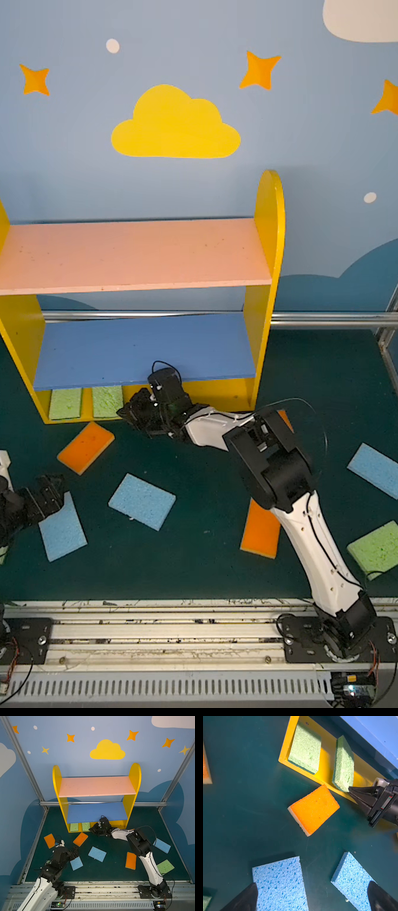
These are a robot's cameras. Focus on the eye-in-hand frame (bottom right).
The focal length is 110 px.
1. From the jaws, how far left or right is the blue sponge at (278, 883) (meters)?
Left by 0.051 m.
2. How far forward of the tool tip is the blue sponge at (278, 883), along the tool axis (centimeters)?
5.1 cm.
